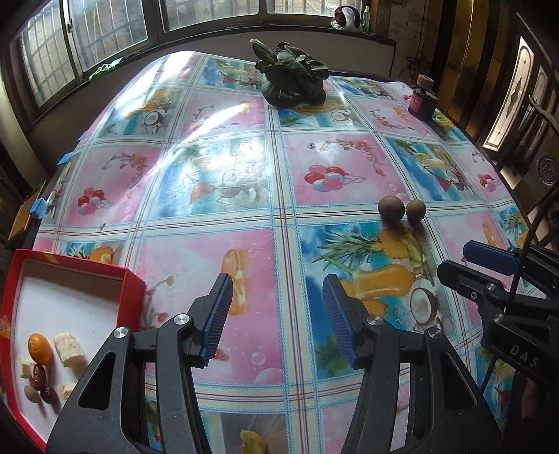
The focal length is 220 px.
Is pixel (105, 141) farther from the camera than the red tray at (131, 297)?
Yes

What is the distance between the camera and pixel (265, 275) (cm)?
16.1cm

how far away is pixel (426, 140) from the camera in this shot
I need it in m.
0.275m

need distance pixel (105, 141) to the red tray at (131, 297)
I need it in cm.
25.6cm

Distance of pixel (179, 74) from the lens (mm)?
310mm

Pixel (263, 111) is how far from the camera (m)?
0.309m

